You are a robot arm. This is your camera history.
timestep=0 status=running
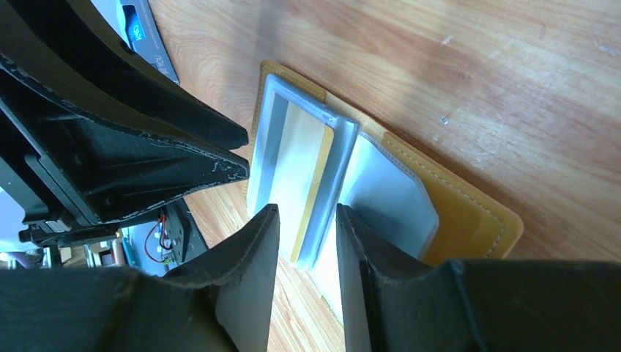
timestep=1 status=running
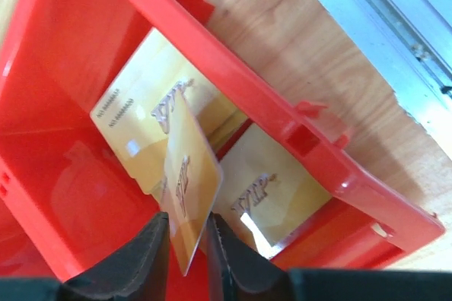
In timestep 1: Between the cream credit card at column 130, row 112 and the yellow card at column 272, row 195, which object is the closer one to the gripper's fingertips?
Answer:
The yellow card
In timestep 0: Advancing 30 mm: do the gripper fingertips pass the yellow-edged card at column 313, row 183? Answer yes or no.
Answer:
Yes
